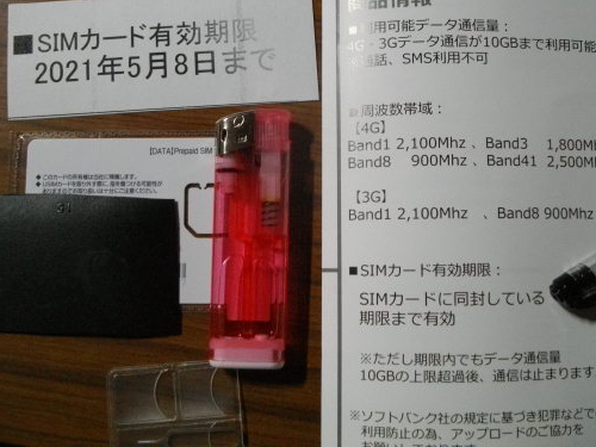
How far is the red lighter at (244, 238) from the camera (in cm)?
21.6
